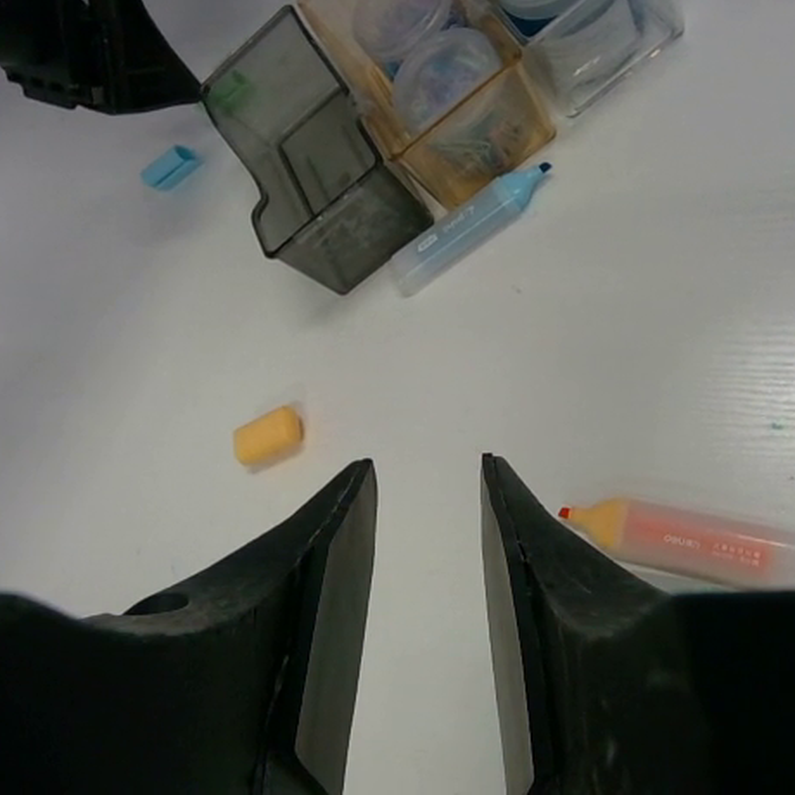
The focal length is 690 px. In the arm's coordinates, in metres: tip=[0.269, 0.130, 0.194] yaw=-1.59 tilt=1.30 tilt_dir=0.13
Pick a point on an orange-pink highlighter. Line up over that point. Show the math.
Orange-pink highlighter: at (714, 548)
Where the gripper would land: (630, 566)
Offset right in the picture ≈ 0.036 m
Offset up in the picture ≈ 0.003 m
Picture right, in the arm's axes = (cos(yaw), sin(yaw)) = (cos(-1.59), sin(-1.59)) = (-0.019, -1.000)
Picture up, in the arm's axes = (-sin(yaw), cos(yaw)) = (1.000, -0.019)
Move = offset right × picture right + offset up × picture up = 0.036 × (-0.019, -1.000) + 0.003 × (1.000, -0.019) = (0.002, -0.036) m
New position = tip + move = (0.269, 0.130) + (0.002, -0.036) = (0.271, 0.094) m
Length of the move = √(0.002² + (-0.036)²) = 0.036 m
Lined up before moving (within 0.02 m)? 0.036 ≥ 0.02, so no
